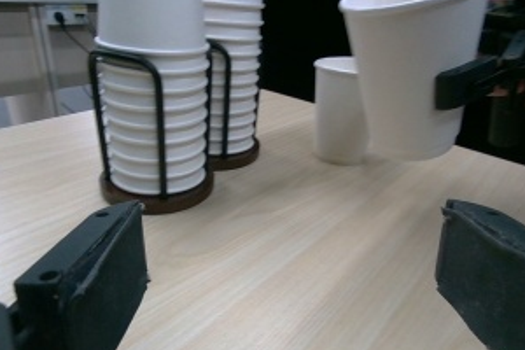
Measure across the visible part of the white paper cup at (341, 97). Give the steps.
Physical size: about 12.2 cm
Edge pixels: (341, 56), (341, 163)
Size in the image = 163 - 56 = 107 px
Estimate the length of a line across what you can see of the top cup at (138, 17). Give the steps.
Physical size: about 7.3 cm
Edge pixels: (100, 17), (202, 17)
Size in the image = 202 - 100 = 102 px
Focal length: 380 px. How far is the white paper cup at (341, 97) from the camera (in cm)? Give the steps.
Distance from the camera = focal length * physical size / size in the image = 380 * 12.2 / 107 = 43.3 cm
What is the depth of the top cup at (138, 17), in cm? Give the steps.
Distance from the camera = focal length * physical size / size in the image = 380 * 7.3 / 102 = 27.2 cm
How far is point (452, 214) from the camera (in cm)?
9.3
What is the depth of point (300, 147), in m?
0.47
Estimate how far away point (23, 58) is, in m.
1.29
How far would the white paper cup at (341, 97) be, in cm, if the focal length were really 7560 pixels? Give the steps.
Distance from the camera = focal length * physical size / size in the image = 7560 * 12.2 / 107 = 862.0 cm
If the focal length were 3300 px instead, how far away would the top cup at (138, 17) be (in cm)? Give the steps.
Distance from the camera = focal length * physical size / size in the image = 3300 * 7.3 / 102 = 236.2 cm
